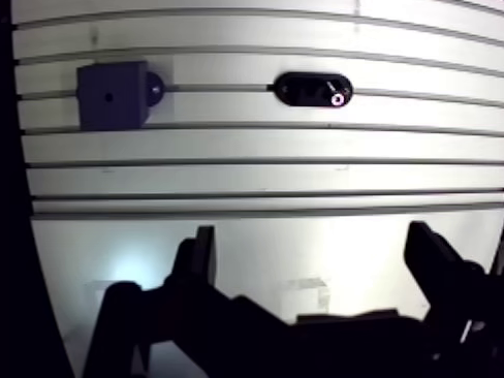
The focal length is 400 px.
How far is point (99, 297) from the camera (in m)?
0.59
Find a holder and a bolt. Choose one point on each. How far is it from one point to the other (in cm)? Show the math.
Holder: at (313, 89), depth ≈ 50.0 cm
Bolt: at (336, 97), depth ≈ 50.1 cm
Difference across the image ≈ 3.2 cm
Depth difference = 50.1 − 50.0 = 0.1 cm
Straight-line distance = √(difference across the image² + depth difference²) = √(3.2² + 0.1²) = 3.2 cm
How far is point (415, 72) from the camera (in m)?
0.51
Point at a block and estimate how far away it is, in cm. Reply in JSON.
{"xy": [112, 94], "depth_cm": 42.7}
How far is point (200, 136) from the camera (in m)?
0.52
